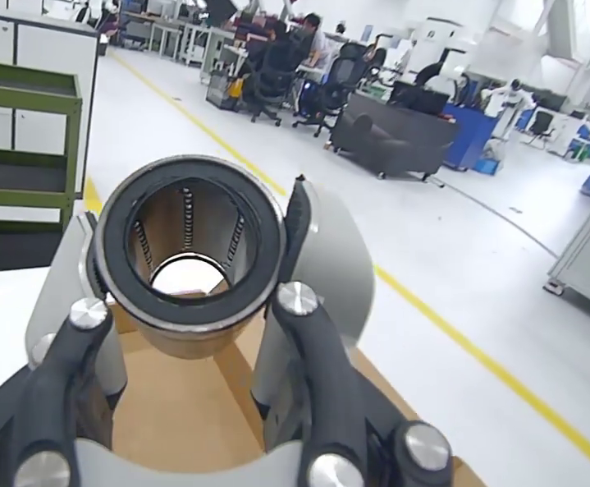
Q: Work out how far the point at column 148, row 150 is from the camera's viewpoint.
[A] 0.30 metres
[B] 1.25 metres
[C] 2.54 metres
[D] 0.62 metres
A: C
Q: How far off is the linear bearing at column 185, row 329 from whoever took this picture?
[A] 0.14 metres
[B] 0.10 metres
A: B
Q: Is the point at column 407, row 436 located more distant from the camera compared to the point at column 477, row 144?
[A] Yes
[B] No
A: B
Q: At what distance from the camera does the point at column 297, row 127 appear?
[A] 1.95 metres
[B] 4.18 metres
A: B
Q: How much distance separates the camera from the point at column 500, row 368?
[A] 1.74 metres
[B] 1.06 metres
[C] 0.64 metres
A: A
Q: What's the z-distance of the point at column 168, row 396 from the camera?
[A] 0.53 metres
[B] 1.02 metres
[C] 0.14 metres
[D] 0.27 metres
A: A
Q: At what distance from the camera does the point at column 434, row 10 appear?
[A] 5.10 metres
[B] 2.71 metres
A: A
